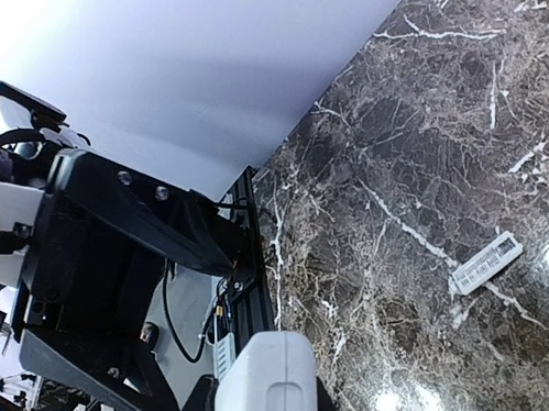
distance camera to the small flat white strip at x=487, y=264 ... 24.6 cm.
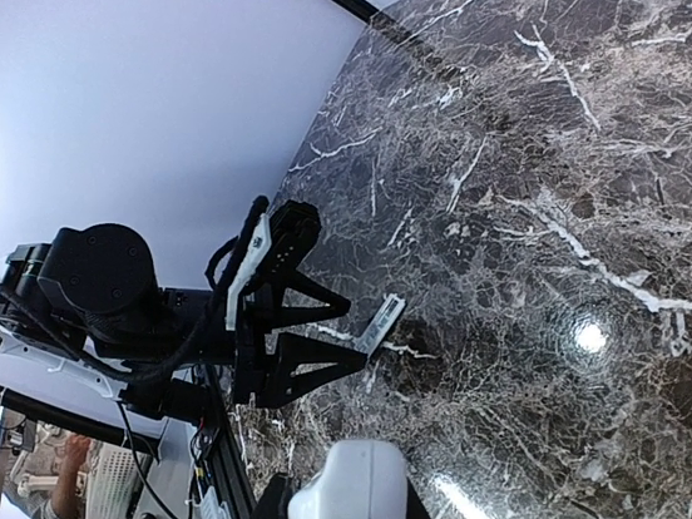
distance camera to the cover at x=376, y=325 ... 34.4 cm.
